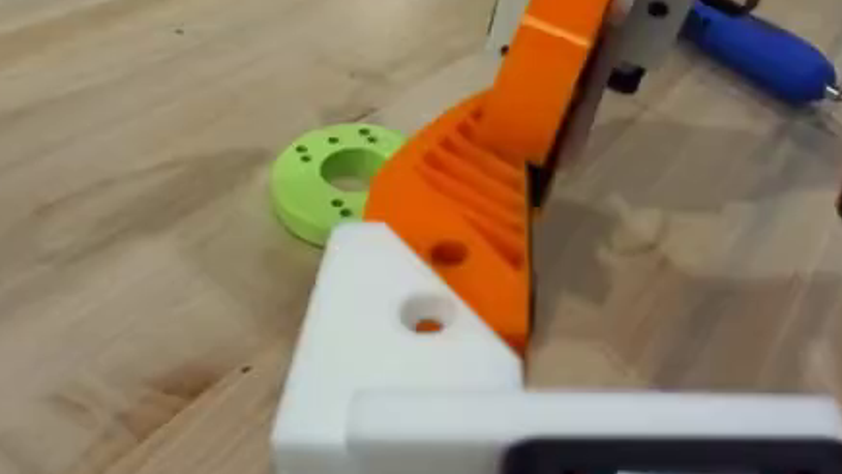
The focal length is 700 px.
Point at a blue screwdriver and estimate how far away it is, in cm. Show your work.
Location: (761, 51)
Edge pixels: (758, 84), (785, 31)
Size in pixels = √((785 − 758)² + (84 − 31)²) = 59 px
Real size ≈ 4.6 cm
Distance from the camera = focal length × real size ÷ size in pixels = 700 × 4.6 ÷ 59 = 54.6 cm
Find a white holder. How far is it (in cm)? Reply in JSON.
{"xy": [390, 351], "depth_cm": 10.7}
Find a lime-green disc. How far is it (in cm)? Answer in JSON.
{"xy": [339, 175], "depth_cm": 40.1}
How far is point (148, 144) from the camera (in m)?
0.409
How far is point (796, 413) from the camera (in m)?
0.090
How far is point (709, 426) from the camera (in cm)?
8.8
